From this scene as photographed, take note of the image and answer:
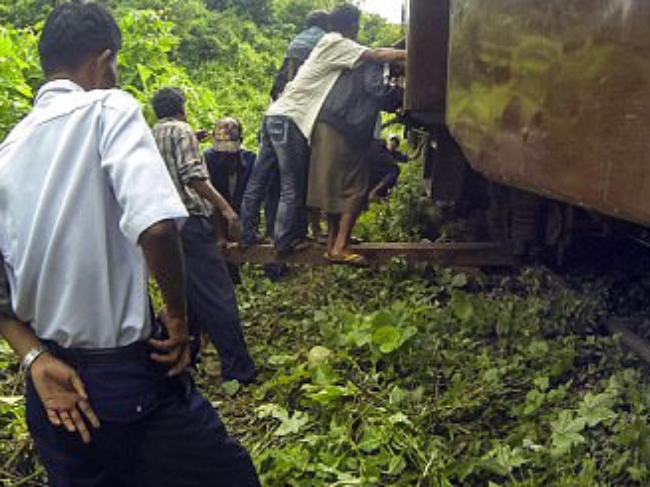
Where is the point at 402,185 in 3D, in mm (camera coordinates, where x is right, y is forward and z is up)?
(615, 7596, 456)

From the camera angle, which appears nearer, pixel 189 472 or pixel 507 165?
pixel 189 472

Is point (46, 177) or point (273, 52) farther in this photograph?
point (273, 52)

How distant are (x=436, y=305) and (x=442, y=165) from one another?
1264 mm

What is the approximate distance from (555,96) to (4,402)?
2495mm

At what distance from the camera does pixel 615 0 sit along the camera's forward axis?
2066 mm

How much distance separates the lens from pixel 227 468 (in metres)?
2.43

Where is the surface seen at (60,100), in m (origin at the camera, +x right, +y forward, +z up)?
(-0.59, 2.21, 0.32)

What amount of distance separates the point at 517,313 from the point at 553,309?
243 mm

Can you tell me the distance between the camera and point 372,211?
7.16 metres

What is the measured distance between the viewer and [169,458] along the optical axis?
92.4 inches

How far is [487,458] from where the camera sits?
2.90 meters

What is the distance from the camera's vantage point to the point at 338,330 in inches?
176

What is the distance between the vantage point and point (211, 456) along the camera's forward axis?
7.86 feet

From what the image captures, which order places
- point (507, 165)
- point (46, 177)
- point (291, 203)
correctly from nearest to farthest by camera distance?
point (46, 177) → point (507, 165) → point (291, 203)

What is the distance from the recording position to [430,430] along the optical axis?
3325mm

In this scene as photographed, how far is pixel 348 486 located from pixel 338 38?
138 inches

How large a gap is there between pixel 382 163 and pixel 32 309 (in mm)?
4450

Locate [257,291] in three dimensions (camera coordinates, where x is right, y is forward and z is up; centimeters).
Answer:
(-39, 573, -27)

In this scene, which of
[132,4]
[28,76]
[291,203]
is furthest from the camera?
[132,4]

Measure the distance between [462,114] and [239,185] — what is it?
118 inches

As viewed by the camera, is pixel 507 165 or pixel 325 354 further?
pixel 325 354

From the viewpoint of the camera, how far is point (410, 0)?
5116 mm
